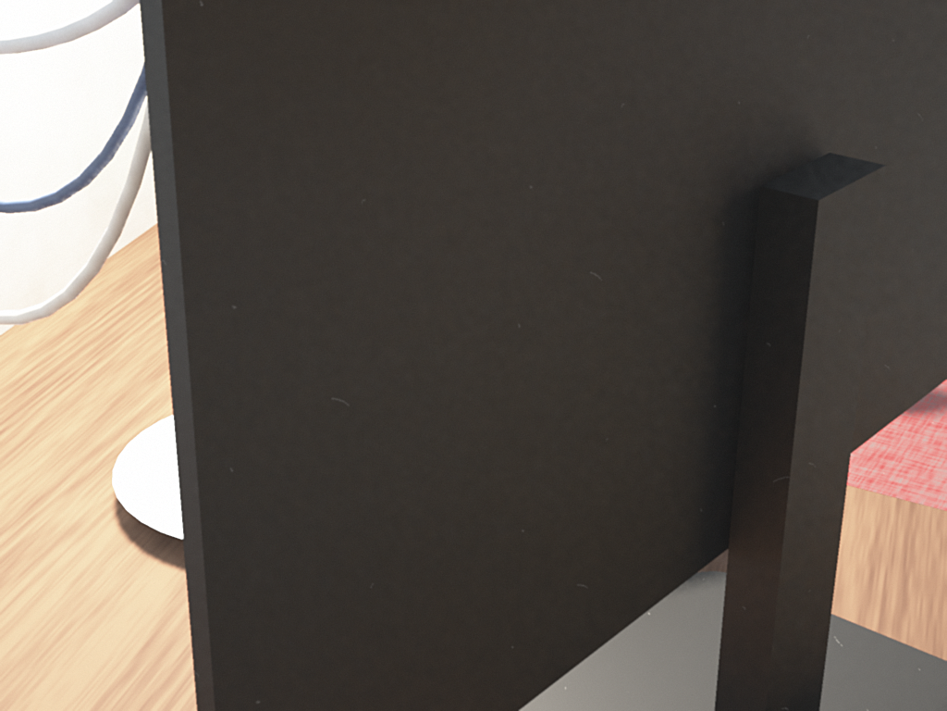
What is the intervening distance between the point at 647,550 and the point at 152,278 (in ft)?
2.373

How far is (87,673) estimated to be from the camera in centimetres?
78.9

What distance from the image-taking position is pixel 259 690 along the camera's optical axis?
18.05 inches

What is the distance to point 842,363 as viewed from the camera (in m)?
0.653

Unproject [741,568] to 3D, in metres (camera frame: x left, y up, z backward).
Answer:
(-0.114, -0.090, -0.676)

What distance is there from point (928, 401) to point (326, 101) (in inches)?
29.40

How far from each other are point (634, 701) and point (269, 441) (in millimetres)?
377

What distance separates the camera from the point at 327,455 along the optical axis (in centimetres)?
45.3

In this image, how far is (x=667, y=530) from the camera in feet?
2.069

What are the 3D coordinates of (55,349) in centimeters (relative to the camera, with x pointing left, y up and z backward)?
(29.8, 0.4, -113.4)

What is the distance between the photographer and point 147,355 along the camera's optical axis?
112.6 cm

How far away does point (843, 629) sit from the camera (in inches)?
31.90

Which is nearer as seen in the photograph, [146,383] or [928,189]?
[928,189]

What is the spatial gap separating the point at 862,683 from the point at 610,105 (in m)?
0.377

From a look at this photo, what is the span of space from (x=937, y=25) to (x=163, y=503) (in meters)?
0.497

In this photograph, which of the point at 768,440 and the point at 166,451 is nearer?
the point at 768,440

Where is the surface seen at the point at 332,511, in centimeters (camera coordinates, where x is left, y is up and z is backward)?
(4.1, -4.5, -46.2)

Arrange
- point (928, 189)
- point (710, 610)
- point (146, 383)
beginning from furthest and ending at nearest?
point (146, 383) > point (710, 610) > point (928, 189)

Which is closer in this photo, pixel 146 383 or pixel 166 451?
pixel 166 451

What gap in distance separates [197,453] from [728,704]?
1.216 ft

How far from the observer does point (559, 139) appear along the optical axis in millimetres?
498

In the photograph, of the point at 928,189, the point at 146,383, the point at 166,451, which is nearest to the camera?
the point at 928,189

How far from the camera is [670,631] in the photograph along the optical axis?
808mm
